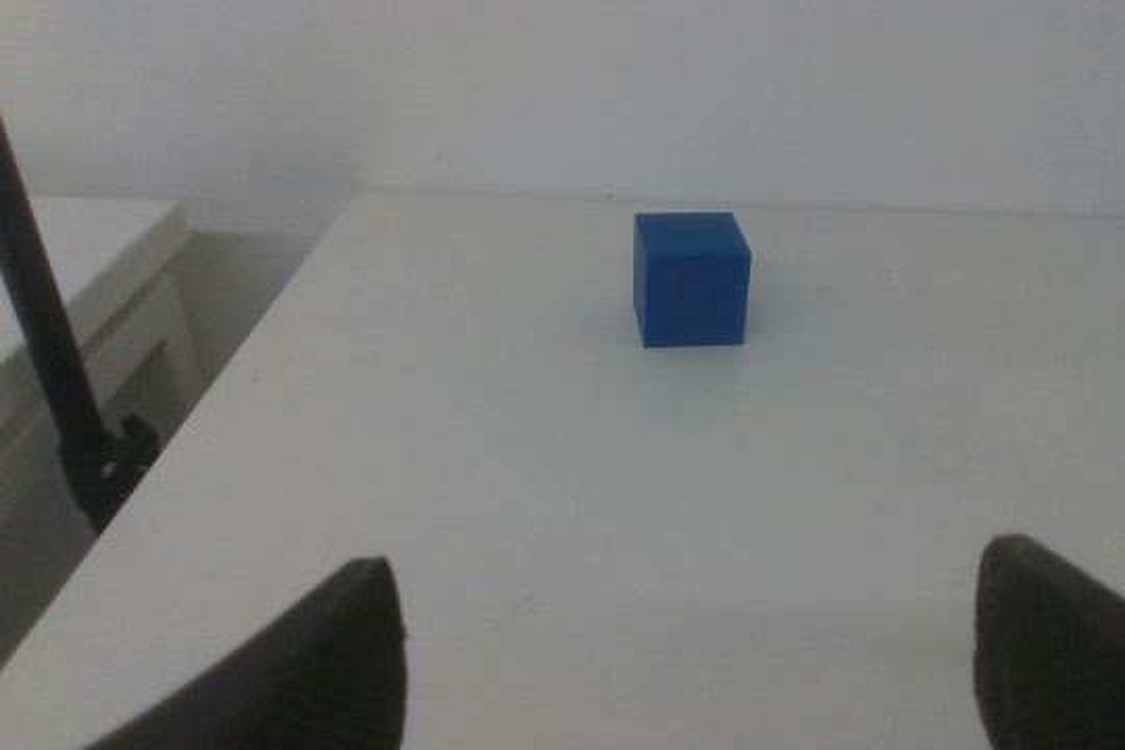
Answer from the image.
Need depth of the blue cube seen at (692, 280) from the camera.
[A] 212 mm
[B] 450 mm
B
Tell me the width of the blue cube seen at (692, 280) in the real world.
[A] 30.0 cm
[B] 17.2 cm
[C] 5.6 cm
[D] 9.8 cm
C
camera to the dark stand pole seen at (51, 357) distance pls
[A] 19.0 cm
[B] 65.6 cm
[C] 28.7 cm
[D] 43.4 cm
D
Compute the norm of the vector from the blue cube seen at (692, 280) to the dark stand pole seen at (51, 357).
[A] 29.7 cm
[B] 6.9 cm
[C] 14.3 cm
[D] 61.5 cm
A
